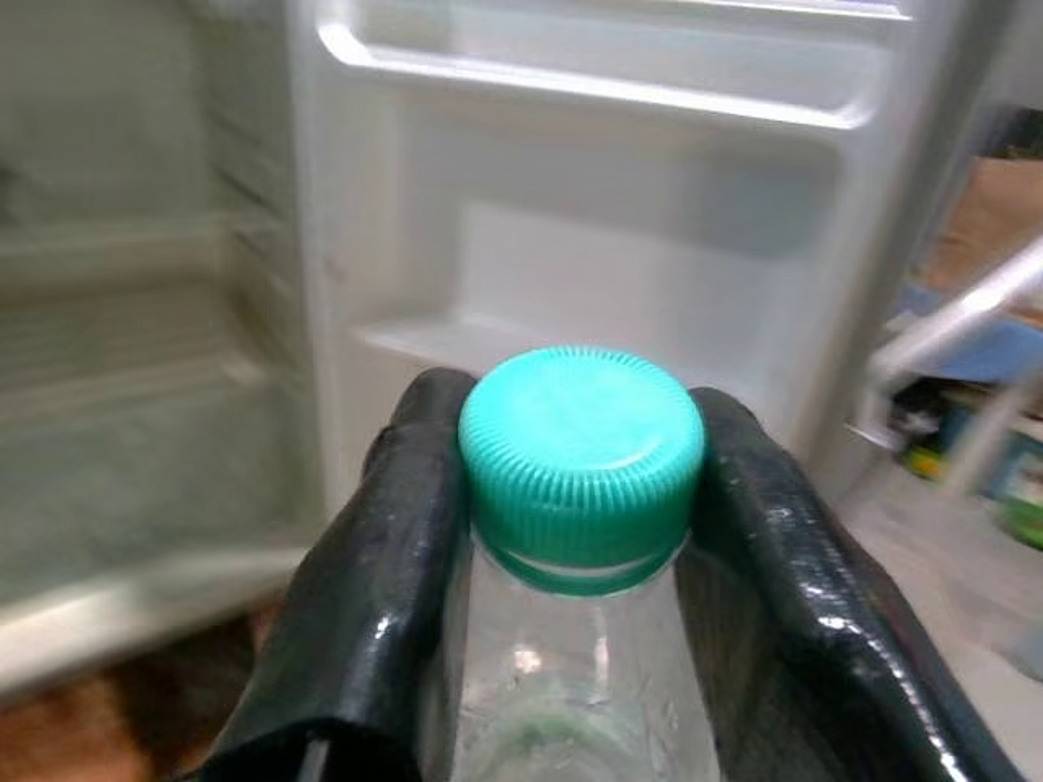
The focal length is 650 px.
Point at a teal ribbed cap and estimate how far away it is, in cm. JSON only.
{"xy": [580, 439], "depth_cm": 7.7}
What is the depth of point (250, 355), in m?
0.738
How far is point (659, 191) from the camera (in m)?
0.446
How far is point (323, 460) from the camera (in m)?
0.597
